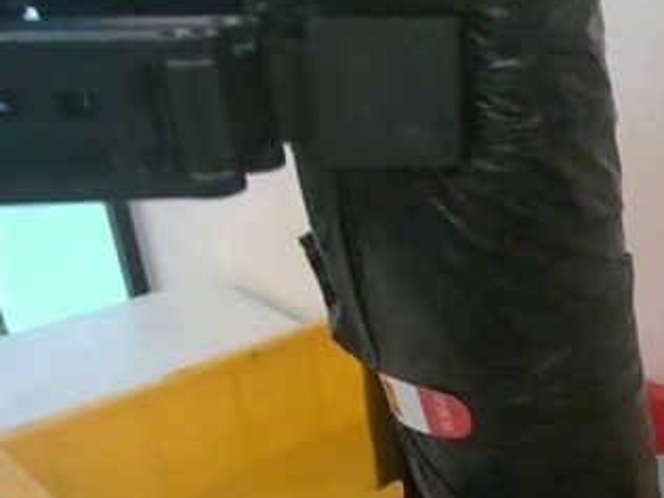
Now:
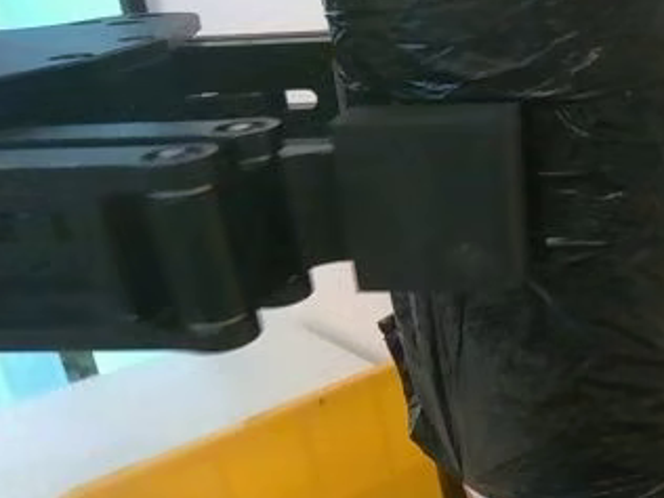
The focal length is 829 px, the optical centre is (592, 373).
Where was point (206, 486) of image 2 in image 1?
[133, 436]
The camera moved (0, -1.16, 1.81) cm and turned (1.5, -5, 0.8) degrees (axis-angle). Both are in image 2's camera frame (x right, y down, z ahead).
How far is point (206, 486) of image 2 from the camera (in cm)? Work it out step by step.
In image 1: (133, 436)
Lens distortion: small
Without the rotation = (133, 436) rotated by (-1.5, 5, -0.8) degrees = (223, 460)
Disparity in y = 460 − 486 = -26 px
Pixels from centre = 460 − 373 = 87 px
Depth = (focal length × move down − pixels from centre × move ahead) / disparity = (829 × (-1.16) − 87 × 1.81) / (-26) = (-961.64 − 157.47) / (-26) = -1119.11 / (-26) = 43.0 cm
